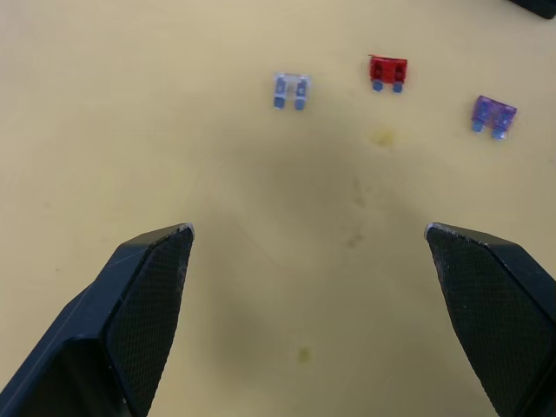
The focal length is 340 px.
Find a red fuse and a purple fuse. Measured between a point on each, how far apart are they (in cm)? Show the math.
Red fuse: pixel (388, 71), depth ≈ 16.8 cm
Purple fuse: pixel (494, 115), depth ≈ 16.0 cm
Difference in the image plane ≈ 5.4 cm
Depth difference = 16.8 − 16.0 = 0.8 cm
Total distance = √(difference in the image plane² + depth difference²) = √(5.4² + 0.8²) = 5.5 cm
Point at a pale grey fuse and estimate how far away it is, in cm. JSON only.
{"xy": [291, 89], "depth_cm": 16.6}
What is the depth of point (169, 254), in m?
0.084
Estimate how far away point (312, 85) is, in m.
0.170
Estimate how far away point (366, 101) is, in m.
0.168
